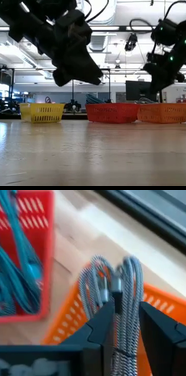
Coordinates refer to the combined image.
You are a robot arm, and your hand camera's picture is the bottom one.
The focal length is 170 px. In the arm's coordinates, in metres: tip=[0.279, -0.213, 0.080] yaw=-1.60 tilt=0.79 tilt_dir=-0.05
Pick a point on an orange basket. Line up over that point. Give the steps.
Orange basket: at (176, 311)
Spot straight below the gripper: (128, 314)
Offset right in the image: about 0.049 m
Offset up in the image: about 0.011 m
Image right, in the arm's axes = (cos(yaw), sin(yaw)) = (cos(-1.60), sin(-1.60)) = (-0.029, -1.000)
Image up, in the arm's axes = (-sin(yaw), cos(yaw)) = (1.000, -0.029)
Move = offset right * image right + offset up * image up = 0.049 * (-0.029, -1.000) + 0.011 * (1.000, -0.029) = (0.010, -0.049) m
New position = tip + move = (0.279, -0.213) + (0.010, -0.049) = (0.289, -0.262) m
Length of the move = sqrt(0.010^2 + (-0.049)^2) = 0.050 m
Lined up already (within 0.02 m)? 0.050 >= 0.02, so no
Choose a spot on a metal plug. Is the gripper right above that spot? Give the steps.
Metal plug: at (115, 285)
Spot straight below the gripper: (128, 314)
Offset right in the image: about -0.009 m
Offset up in the image: about 0.021 m
Image right, in the arm's axes = (cos(yaw), sin(yaw)) = (cos(-1.60), sin(-1.60)) = (-0.029, -1.000)
Image up, in the arm's axes = (-sin(yaw), cos(yaw)) = (1.000, -0.029)
Move = offset right * image right + offset up * image up = -0.009 * (-0.029, -1.000) + 0.021 * (1.000, -0.029) = (0.021, 0.008) m
New position = tip + move = (0.279, -0.213) + (0.021, 0.008) = (0.300, -0.205) m
Length of the move = sqrt(0.021^2 + 0.008^2) = 0.022 m
Lined up (within 0.02 m)? 0.022 >= 0.02, so no
